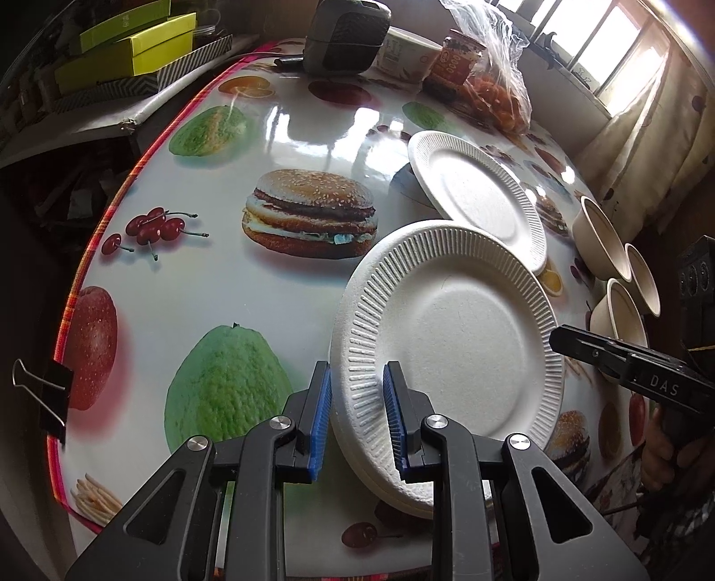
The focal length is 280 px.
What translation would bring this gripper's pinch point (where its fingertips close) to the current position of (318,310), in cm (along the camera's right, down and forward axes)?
(-2.1, -2.9, 2.5)

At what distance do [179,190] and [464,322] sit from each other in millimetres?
218

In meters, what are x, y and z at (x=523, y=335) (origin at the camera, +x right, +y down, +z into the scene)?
(0.119, 0.025, 0.168)

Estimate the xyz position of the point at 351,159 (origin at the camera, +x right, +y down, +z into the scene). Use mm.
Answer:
(-4, -122, 217)

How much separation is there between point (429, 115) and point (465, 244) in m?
0.26

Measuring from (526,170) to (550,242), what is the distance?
0.15m

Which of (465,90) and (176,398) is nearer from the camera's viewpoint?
(176,398)

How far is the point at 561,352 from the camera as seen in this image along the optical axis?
14.8 centimetres

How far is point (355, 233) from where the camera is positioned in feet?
0.60

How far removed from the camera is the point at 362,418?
110 millimetres

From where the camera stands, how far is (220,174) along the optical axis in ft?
0.58

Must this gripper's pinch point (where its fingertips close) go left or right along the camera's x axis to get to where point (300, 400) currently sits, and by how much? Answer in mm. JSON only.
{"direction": "left", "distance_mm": 20}

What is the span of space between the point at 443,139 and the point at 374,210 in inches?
5.47

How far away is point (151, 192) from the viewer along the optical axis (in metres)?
0.15

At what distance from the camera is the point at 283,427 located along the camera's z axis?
76mm

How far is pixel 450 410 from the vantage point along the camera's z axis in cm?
13.7

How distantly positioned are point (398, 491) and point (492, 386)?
8.7 centimetres

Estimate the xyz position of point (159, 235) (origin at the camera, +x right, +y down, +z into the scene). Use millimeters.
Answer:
(-130, -43, 145)

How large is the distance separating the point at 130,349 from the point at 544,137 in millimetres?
804

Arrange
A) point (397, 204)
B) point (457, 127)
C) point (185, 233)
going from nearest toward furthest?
point (185, 233), point (397, 204), point (457, 127)

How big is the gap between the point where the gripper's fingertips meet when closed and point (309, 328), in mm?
37

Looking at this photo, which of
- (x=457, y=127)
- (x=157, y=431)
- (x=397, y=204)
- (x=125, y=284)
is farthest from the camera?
(x=457, y=127)

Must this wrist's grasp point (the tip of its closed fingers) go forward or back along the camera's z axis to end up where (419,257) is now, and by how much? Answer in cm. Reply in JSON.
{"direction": "forward", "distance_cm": 2.2}

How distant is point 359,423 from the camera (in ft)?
0.36

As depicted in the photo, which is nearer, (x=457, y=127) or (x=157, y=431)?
(x=157, y=431)

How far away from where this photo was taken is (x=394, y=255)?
144 millimetres
